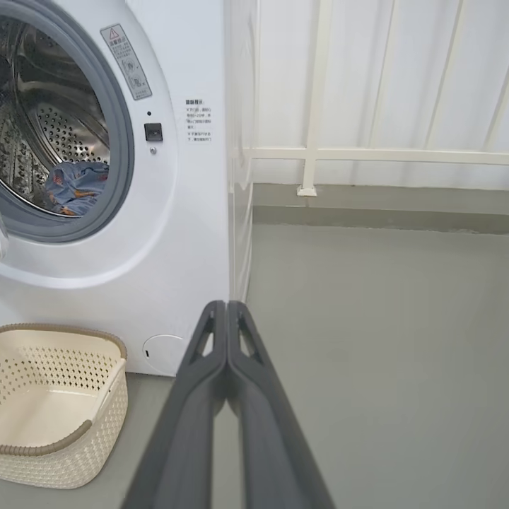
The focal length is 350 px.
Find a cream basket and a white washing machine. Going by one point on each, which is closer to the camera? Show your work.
Cream basket: at (32, 416), depth ~ 58.9 cm
White washing machine: at (179, 233), depth ~ 46.3 cm
Compare the depths: 46.3 < 58.9
Closer to the camera: white washing machine
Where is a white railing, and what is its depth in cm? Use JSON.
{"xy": [434, 155], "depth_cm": 101.1}
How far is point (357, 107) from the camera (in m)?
1.030
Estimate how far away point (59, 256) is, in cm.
55.1
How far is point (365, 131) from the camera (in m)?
1.057
